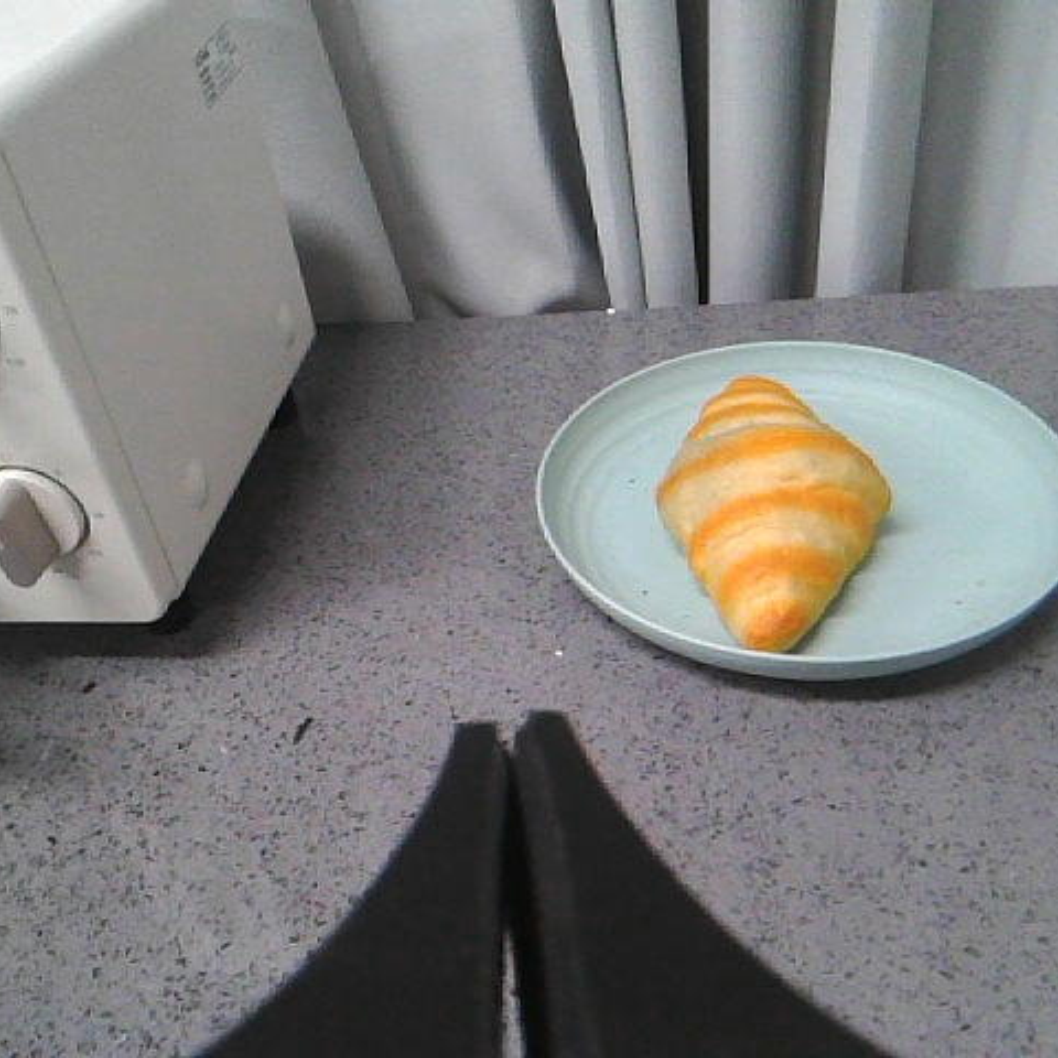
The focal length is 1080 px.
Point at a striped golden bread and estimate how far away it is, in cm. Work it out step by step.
Position in the image: (776, 505)
Opposite edges: (682, 445), (844, 582)
Apparent size = √((844 − 682)² + (582 − 445)²) = 212 px
True size ≈ 7.9 cm
Distance from the camera = focal length × true size ÷ apparent size = 1080 × 7.9 ÷ 212 = 40.2 cm
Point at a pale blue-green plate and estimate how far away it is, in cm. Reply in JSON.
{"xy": [981, 534], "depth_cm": 40.6}
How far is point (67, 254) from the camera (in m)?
0.33
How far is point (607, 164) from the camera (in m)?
0.55
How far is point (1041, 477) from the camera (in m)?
0.41
